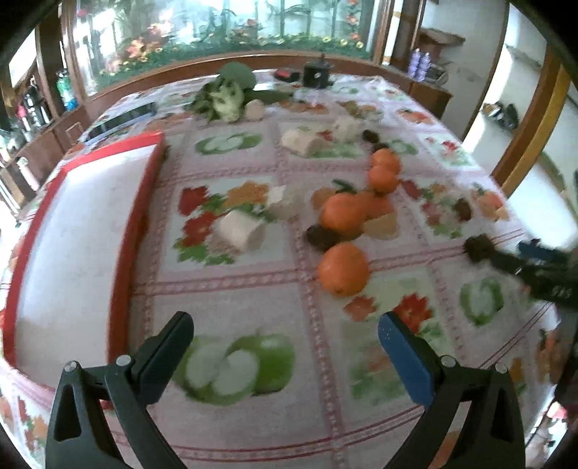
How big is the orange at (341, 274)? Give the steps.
Physical size ≈ 3.5 cm
Endpoints: (330, 292), (358, 247)
Size in pixels = √((358 − 330)² + (292 − 247)²) = 53 px
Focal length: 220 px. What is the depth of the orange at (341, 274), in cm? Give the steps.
Distance = focal length × physical size ÷ size in pixels = 220 × 3.5 ÷ 53 = 14.5 cm
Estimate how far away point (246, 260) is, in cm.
16.7
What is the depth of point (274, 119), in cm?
29.1
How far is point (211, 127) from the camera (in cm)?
27.5
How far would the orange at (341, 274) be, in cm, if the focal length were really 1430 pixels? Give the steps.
Distance = focal length × physical size ÷ size in pixels = 1430 × 3.5 ÷ 53 = 94.4 cm
